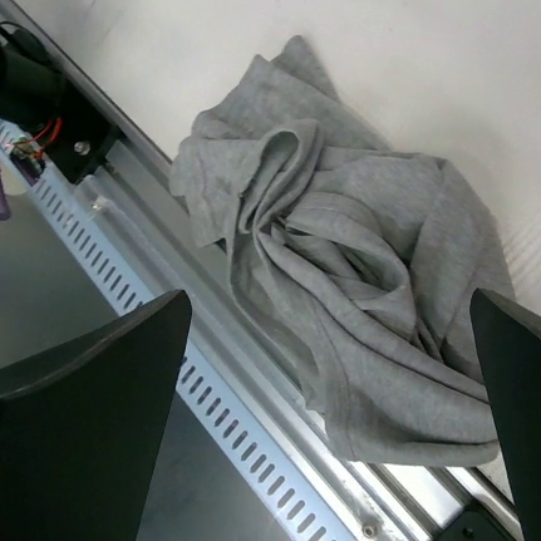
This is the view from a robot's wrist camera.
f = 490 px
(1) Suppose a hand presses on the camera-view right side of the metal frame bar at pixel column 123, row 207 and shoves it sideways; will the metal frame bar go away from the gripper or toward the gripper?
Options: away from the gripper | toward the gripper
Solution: away from the gripper
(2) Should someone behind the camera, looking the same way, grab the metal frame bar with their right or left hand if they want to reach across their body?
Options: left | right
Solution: right
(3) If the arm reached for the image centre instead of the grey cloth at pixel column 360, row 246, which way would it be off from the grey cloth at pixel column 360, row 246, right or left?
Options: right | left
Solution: left
